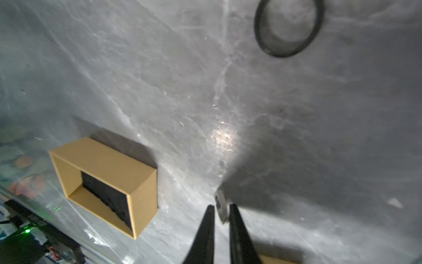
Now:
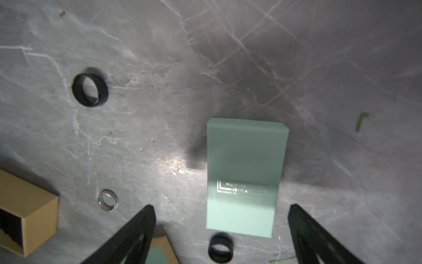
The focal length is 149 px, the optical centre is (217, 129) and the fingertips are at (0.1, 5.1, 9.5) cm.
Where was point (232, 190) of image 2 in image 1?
out of view
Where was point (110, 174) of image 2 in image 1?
[249, 169]
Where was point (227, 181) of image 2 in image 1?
out of view
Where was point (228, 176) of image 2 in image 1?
out of view
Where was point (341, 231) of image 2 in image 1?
out of view
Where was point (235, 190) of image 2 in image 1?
out of view
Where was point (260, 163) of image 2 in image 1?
out of view
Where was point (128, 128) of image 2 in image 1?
[324, 108]
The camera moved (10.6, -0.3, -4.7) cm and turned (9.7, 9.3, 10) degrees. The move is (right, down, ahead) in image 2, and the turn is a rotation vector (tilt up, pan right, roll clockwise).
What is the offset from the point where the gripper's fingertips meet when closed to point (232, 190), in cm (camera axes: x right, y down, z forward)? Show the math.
Same point in image 1: out of view, so can't triangulate
Depth by eye ≈ 10.4 cm
Right of the camera ≈ 1.1 cm
Down from the camera ≈ 4.0 cm
Offset = (right, down, depth) - fingertips = (1.1, 4.0, 10.4) - (0.1, 5.1, 9.5) = (1.0, -1.1, 0.9) cm
Would the fingertips close on that exact spot? maybe
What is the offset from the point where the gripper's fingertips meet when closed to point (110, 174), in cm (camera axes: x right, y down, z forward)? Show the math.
Same point in image 1: (249, 169)
Lens distortion: small
With the camera's turn undone = (249, 169) rotated by (-9.7, -9.3, -10) degrees = (234, 192)
Shift in x = 234 - 110 = 124 px
Pixels from centre = 234 - 217 = 17 px
Depth = (focal length · move right - pixels from centre · move ahead) / shift = (149 · 10.6 - 17 · (-4.7)) / 124 = (1579.4 - (-79.9)) / 124 = 1659.3 / 124 = 13.4 cm
Right of the camera ≈ -9.7 cm
Down from the camera ≈ 3.9 cm
Offset = (right, down, depth) - fingertips = (-9.7, 3.9, 13.4) - (0.1, 5.1, 9.5) = (-9.8, -1.2, 3.9) cm
Would the fingertips close on that exact spot? no
